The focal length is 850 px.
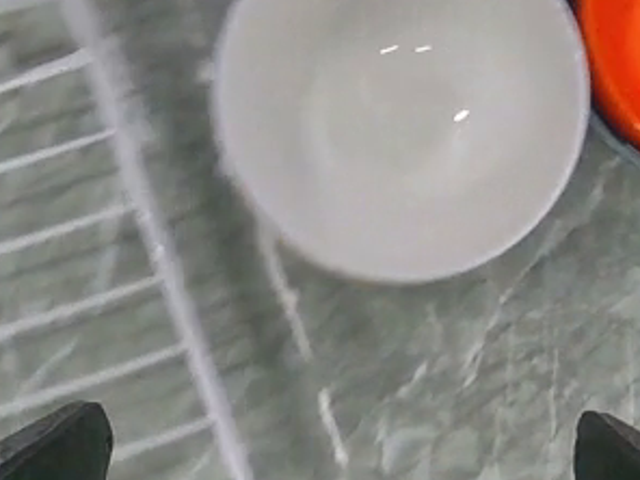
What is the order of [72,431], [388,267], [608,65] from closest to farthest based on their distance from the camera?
[72,431] < [388,267] < [608,65]

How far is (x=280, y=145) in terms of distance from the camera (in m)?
0.28

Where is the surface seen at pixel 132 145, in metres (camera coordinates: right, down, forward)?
(-0.075, -0.037, 0.346)

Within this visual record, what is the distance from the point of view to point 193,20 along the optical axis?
0.36 metres

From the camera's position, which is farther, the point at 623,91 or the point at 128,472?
the point at 128,472

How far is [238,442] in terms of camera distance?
1.085ft

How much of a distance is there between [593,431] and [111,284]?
24.2cm

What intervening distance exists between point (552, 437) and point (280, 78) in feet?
0.60

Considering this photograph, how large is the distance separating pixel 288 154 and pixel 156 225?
84 millimetres

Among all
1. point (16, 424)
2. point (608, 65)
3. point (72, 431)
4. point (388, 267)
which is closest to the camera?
point (72, 431)

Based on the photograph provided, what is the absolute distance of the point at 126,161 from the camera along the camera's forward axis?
34.4 centimetres

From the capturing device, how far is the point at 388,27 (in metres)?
0.30

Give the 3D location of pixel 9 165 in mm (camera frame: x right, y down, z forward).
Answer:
(-122, -29, 340)

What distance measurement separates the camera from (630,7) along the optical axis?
1.048ft

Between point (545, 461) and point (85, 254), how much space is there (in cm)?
20.4

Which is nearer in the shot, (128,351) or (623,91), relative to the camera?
(623,91)

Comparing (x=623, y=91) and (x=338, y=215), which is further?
(x=623, y=91)

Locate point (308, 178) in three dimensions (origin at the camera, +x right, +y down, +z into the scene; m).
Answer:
(-0.004, -0.020, 0.284)

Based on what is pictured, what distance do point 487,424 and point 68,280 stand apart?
178mm

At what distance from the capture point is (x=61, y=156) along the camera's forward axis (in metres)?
0.34

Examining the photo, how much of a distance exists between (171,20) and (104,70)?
3.4 centimetres

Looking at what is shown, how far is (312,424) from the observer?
13.16 inches

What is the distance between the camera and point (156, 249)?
340mm
